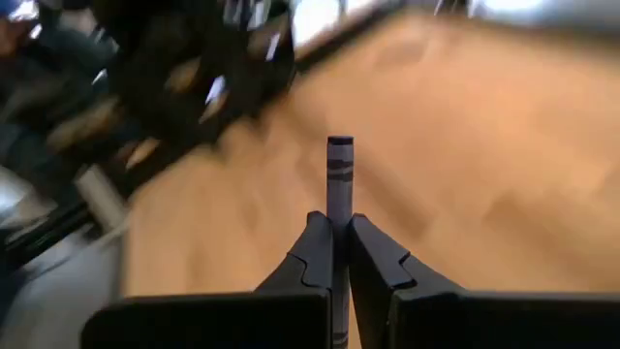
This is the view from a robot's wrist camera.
What's the depth of the spot at (251, 171) in this frame?
About 54.5 cm from the camera.
What is the distance between the spot at (576, 288) and the spot at (205, 208), measured point to point?
Roughly 48.2 cm in a straight line.
What margin of depth does the spot at (210, 216) have over the spot at (598, 283)?
Just about 25.2 cm.
Between the spot at (290, 177) and the spot at (210, 216), how far is it?
It comes to 14.4 cm.
In terms of distance to the camera, which is greater: the spot at (453, 25) or the spot at (205, 208)?
Probably the spot at (453, 25).
Who's closer to the camera, the spot at (576, 288) or the spot at (290, 177)?
The spot at (576, 288) is in front.
How far apart are the spot at (598, 283) and the spot at (251, 171) in real space, point to point?
It comes to 46.0 cm.
